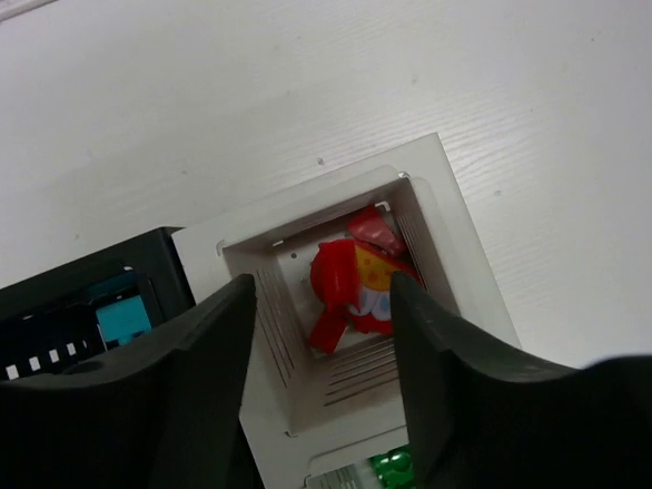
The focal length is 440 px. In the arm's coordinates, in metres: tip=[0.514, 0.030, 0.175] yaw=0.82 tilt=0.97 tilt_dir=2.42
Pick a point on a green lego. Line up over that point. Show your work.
Green lego: at (392, 470)
Where the gripper would land: (336, 276)
Error right in the picture ≈ 0.027 m
Error up in the picture ≈ -0.108 m
Picture right, in the arm's axes = (cos(yaw), sin(yaw)) = (cos(0.82), sin(0.82)) = (0.682, 0.731)
Picture up, in the arm's axes = (-sin(yaw), cos(yaw)) = (-0.731, 0.682)
Move = error right · picture right + error up · picture up = 0.027 · (0.682, 0.731) + (-0.108) · (-0.731, 0.682) = (0.097, -0.054) m
Goal = tip + move = (0.514, 0.030) + (0.097, -0.054) = (0.611, -0.024) m
Distance to move = √(0.097² + (-0.054)²) = 0.111 m
Already lined up (within 0.02 m)? 0.111 ≥ 0.02, so no
